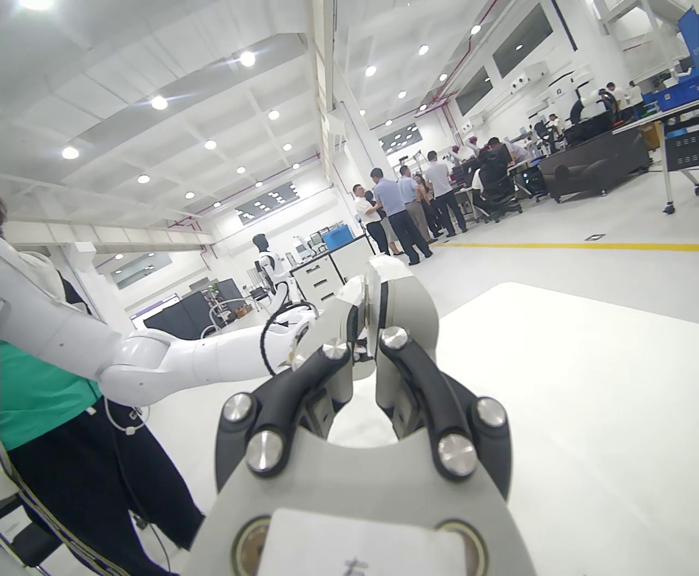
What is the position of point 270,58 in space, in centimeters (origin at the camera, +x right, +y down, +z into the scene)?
(-109.3, -287.4, 331.0)

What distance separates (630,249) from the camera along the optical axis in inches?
67.78

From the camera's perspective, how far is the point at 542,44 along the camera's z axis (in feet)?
14.838

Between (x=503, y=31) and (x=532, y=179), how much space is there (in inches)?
124.14

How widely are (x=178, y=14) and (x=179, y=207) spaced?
430.0cm

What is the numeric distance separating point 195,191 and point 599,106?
22.933ft

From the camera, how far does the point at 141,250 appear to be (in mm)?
5333

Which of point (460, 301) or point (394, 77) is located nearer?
point (460, 301)

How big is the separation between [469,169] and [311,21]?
339.1 cm

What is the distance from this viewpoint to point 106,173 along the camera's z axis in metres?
3.774

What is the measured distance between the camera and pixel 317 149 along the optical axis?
20.220 feet

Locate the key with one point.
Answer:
(371, 328)

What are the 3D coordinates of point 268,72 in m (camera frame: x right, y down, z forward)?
(-1.205, -2.913, 3.604)

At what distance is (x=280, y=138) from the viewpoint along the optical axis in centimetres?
518.3

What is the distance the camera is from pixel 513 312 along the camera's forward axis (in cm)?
50.7

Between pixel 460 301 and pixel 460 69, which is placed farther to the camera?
pixel 460 69

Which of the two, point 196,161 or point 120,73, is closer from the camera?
point 120,73

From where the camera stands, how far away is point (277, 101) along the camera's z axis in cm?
419.4
